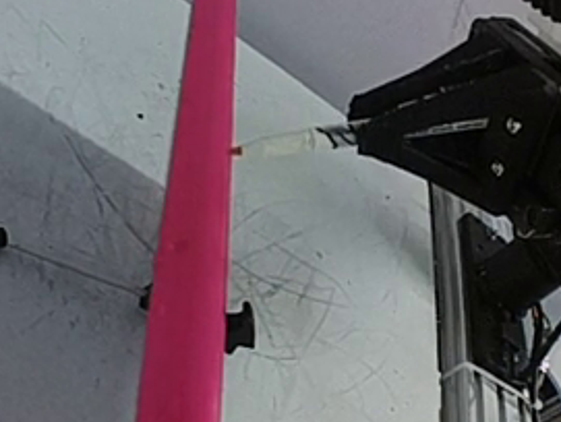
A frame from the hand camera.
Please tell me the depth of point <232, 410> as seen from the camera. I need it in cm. approximately 40 cm
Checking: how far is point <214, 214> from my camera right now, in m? approximately 0.07 m
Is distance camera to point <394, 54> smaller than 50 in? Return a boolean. true
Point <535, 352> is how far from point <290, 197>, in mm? approximately 271 mm
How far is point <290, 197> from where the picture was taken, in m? approximately 0.57 m
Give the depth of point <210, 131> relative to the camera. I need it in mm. approximately 79 mm
